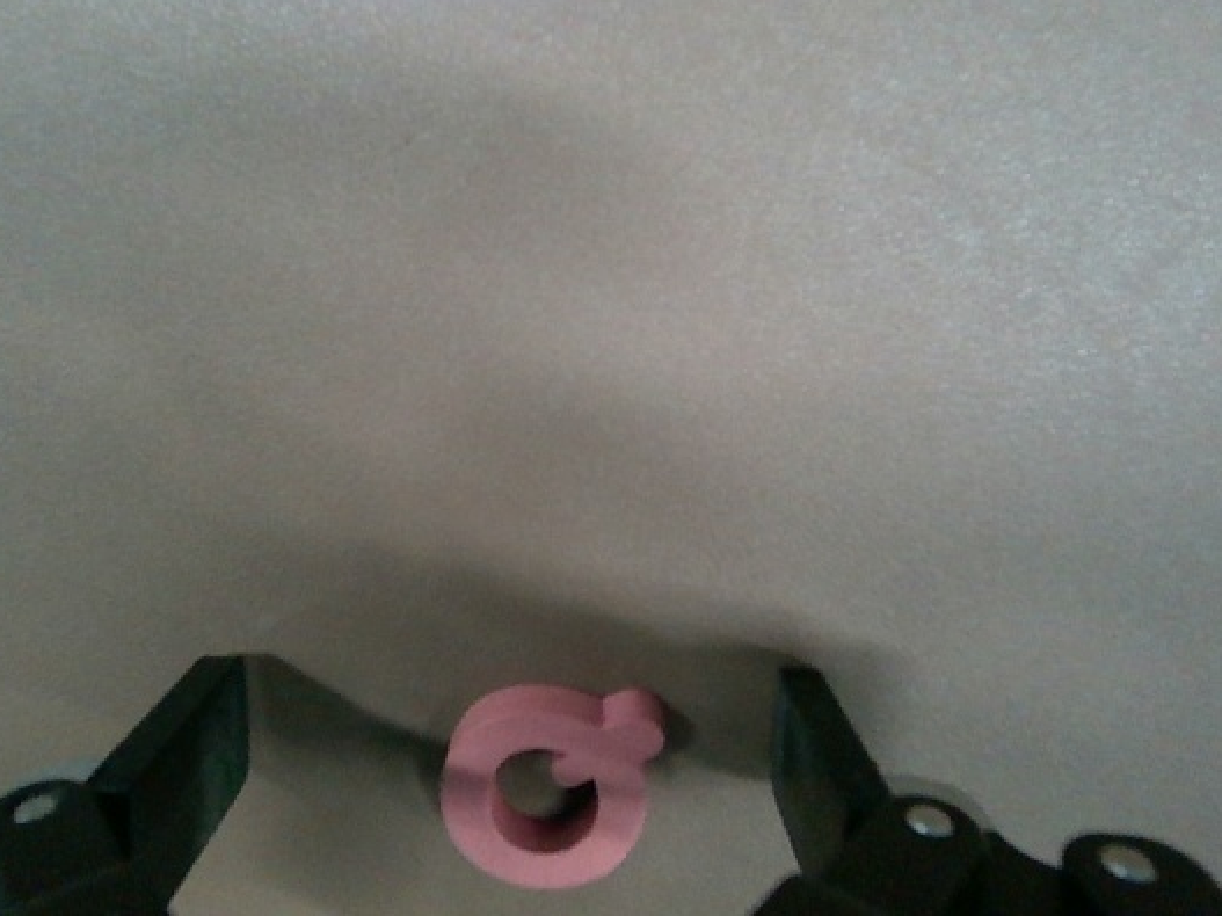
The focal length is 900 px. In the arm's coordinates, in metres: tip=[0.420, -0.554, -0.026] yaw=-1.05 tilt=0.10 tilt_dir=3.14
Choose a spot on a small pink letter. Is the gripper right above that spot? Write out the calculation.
Small pink letter: at (543, 789)
Going straight down, the gripper lands at: (512, 709)
Offset right in the picture ≈ 0.007 m
Offset up in the picture ≈ -0.004 m
Picture right, in the arm's axes = (cos(yaw), sin(yaw)) = (cos(-1.05), sin(-1.05)) = (0.498, -0.867)
Picture up, in the arm's axes = (-sin(yaw), cos(yaw)) = (0.867, 0.498)
Move = offset right × picture right + offset up × picture up = 0.007 × (0.498, -0.867) + (-0.004) × (0.867, 0.498) = (0.000, -0.008) m
Goal = tip + move = (0.420, -0.554) + (0.000, -0.008) = (0.420, -0.562) m
Length of the move = √(0.000² + (-0.008)²) = 0.008 m
Lined up (within 0.02 m)? 0.008 < 0.02, so yes
